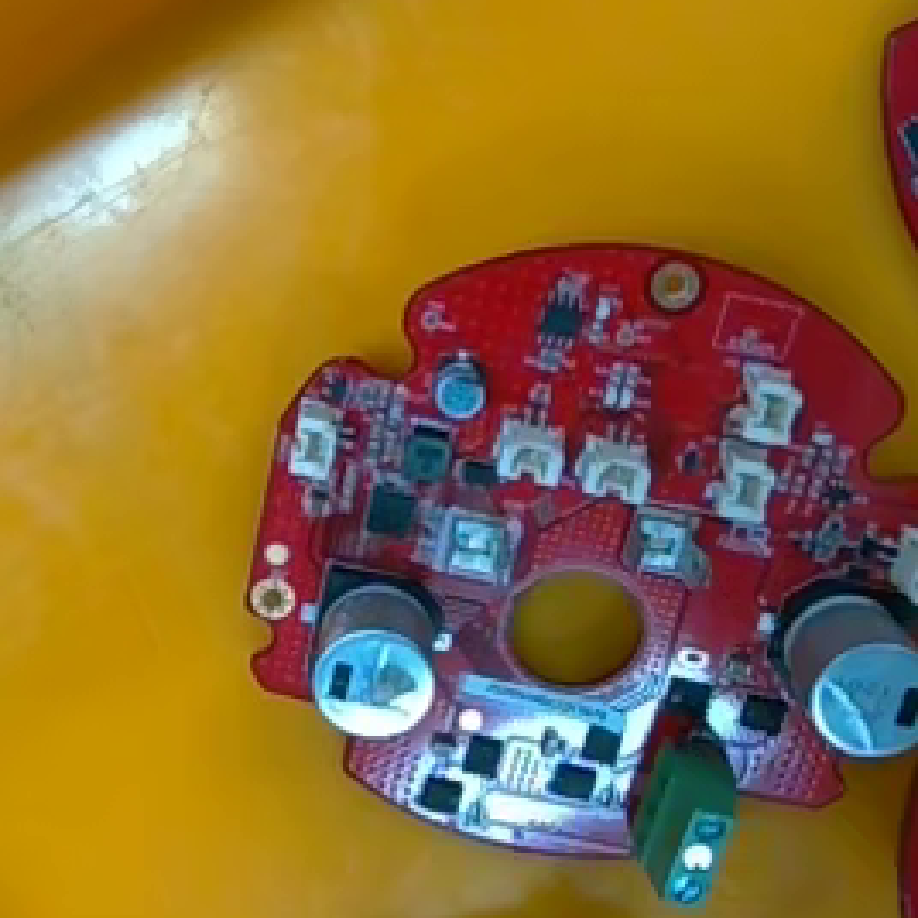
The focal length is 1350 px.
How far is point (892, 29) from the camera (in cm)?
17.7
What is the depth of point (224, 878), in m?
0.20
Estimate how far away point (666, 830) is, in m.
0.18
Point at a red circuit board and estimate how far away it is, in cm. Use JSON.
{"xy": [560, 354], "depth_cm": 17.5}
